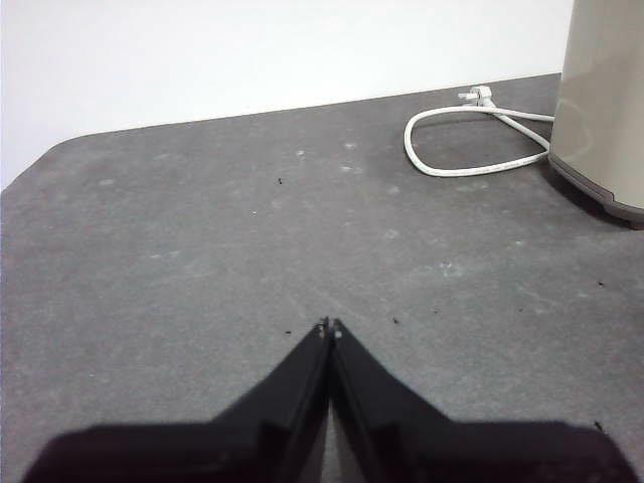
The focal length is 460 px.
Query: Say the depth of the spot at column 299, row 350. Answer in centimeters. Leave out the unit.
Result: 10.9
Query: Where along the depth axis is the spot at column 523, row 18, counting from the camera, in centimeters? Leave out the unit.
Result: 73.8
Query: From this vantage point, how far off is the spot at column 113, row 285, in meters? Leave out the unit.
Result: 0.380
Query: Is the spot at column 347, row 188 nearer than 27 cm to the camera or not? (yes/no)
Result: No
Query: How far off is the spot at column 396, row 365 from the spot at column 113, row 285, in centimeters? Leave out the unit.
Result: 24.6
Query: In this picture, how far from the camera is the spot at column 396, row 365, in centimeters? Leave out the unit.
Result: 27.8
